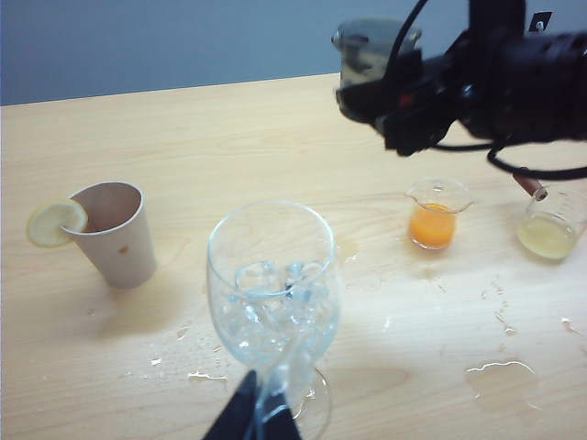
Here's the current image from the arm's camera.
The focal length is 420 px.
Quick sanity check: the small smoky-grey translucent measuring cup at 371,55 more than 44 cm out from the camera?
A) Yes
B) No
B) No
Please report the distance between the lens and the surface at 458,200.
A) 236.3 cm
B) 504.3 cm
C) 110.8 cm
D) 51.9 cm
D) 51.9 cm
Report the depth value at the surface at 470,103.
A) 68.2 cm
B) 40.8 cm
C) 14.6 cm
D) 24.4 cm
D) 24.4 cm
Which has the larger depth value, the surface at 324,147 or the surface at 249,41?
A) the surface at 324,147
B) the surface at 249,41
B) the surface at 249,41
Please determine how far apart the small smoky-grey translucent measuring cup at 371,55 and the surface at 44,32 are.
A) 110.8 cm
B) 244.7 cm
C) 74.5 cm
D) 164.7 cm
C) 74.5 cm
